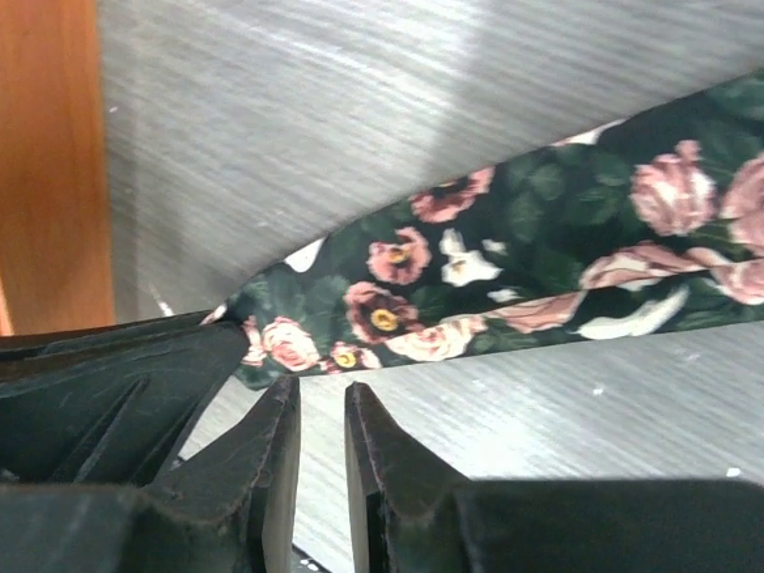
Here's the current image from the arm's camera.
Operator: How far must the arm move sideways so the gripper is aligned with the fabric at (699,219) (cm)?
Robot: right 7.0 cm
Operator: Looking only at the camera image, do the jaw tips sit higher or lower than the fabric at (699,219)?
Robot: lower
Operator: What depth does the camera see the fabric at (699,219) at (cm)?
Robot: 10.2 cm
